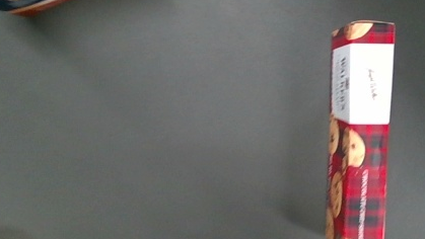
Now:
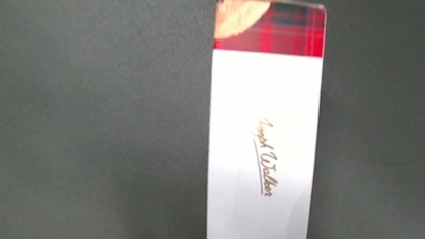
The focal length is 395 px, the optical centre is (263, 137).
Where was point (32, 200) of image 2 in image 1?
[253, 114]
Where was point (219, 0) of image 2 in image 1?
[352, 24]
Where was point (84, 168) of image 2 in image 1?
[276, 98]
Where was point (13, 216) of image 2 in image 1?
[245, 122]
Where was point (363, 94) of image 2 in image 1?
[409, 56]
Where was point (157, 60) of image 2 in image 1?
[309, 45]
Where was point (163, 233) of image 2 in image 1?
[313, 128]
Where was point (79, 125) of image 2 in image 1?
[274, 78]
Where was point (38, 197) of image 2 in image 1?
[255, 113]
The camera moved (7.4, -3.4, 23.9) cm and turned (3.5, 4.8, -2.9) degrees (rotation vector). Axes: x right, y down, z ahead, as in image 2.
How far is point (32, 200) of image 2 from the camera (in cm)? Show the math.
Same point in image 1: (253, 114)
Lens distortion: small
Without the rotation = (253, 114) rotated by (-3.5, -4.8, 2.9) degrees = (220, 137)
Disparity in x = 220 − 32 = 188 px
Pixels from centre = 220 − 263 = -43 px
Depth = (focal length × move right − pixels from centre × move ahead) / disparity = (395 × 7.4 − (-43) × 23.9) / 188 = (2923 − (-1027.7)) / 188 = 3950.7 / 188 = 21.0 cm
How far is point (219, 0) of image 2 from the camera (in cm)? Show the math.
Same point in image 1: (352, 24)
Lens distortion: small
Without the rotation = (352, 24) rotated by (-3.5, -4.8, 2.9) degrees = (322, 55)
Disparity in x = 322 − 219 = 103 px
Pixels from centre = 322 − 263 = 59 px
Depth = (focal length × move right − pixels from centre × move ahead) / disparity = (395 × 7.4 − 59 × 23.9) / 103 = (2923 − 1410.1) / 103 = 1512.9 / 103 = 14.7 cm
